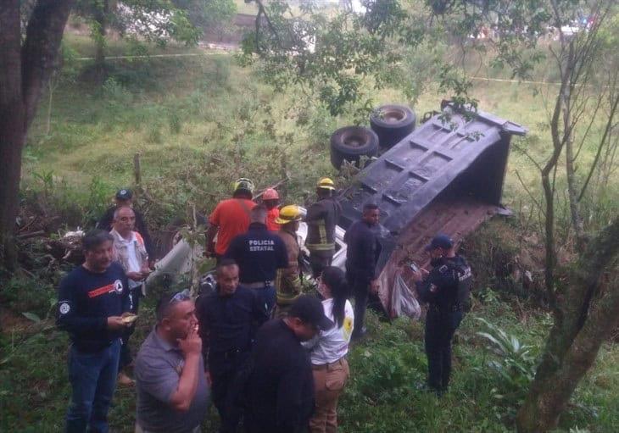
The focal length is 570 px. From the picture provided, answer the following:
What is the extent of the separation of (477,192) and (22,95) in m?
7.15

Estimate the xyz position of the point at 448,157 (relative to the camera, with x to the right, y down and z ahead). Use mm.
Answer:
(2117, -906, 8750)

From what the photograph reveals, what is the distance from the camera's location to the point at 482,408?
4.83m

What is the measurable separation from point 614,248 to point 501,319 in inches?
138

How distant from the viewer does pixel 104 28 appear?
17.6m

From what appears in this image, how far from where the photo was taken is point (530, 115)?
53.9 feet

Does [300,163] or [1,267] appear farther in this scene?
[300,163]

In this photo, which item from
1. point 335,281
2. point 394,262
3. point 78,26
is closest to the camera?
point 335,281

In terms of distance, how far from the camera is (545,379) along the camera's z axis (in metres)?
4.19

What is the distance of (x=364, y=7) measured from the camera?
7.00m

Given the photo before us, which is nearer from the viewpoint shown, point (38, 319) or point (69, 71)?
point (38, 319)

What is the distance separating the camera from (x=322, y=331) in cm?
360

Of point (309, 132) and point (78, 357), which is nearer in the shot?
point (78, 357)

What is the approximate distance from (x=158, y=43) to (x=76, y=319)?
7.90m

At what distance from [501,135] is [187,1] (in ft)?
39.1

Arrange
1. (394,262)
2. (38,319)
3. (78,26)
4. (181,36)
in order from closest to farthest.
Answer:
1. (38,319)
2. (394,262)
3. (181,36)
4. (78,26)

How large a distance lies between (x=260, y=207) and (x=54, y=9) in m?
3.61

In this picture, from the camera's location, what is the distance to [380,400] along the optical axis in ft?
15.7

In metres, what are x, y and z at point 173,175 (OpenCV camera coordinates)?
(-2.12, -0.63, 8.92)

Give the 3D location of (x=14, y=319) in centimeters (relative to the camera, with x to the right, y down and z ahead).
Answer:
(-311, 108, 605)

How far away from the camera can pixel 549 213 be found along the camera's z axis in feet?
15.7

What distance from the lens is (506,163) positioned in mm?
9703

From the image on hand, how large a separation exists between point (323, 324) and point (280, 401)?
0.45 meters
